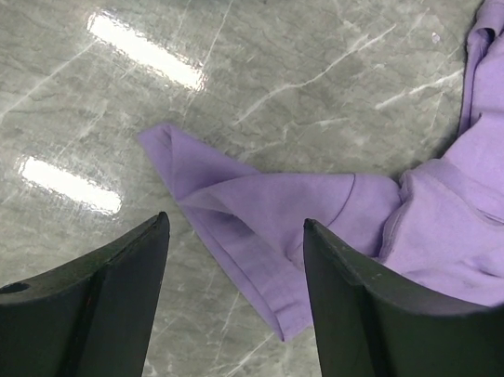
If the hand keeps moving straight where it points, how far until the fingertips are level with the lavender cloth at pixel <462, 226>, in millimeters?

About 50 mm

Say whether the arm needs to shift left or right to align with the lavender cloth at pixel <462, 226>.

Right

